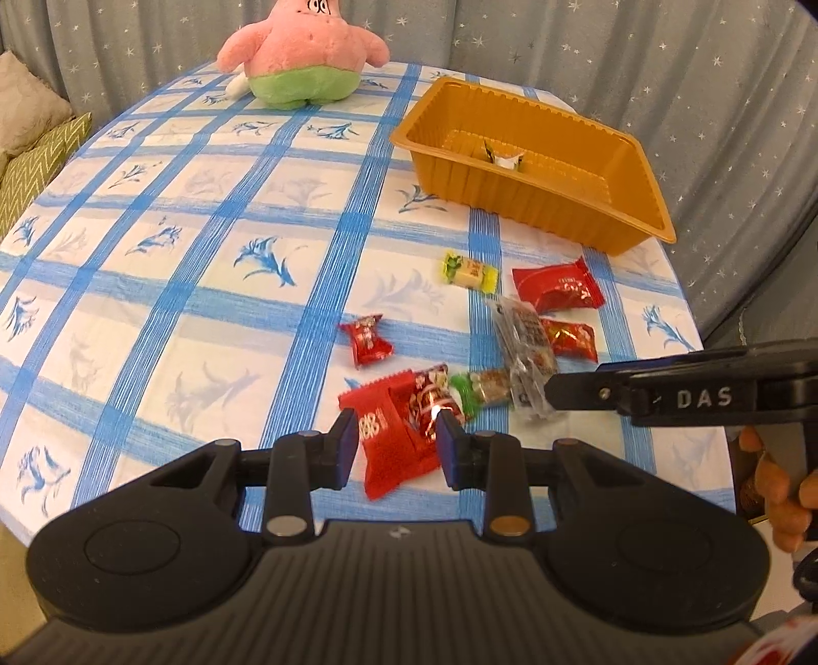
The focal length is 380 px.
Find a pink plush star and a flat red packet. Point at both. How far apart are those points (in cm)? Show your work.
Pink plush star: at (302, 57), depth ≈ 38.1 cm
Flat red packet: at (389, 440), depth ≈ 19.1 cm
Offset across the image ≈ 41.0 cm
Depth offset = 38.1 − 19.1 = 19.0 cm
Straight-line distance = √(offset across the image² + depth offset²) = √(41.0² + 19.0²) = 45.2 cm
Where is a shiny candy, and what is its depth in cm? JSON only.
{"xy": [427, 399], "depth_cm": 21.8}
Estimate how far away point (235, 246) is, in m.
0.298
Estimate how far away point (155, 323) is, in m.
0.245
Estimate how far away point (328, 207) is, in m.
0.337
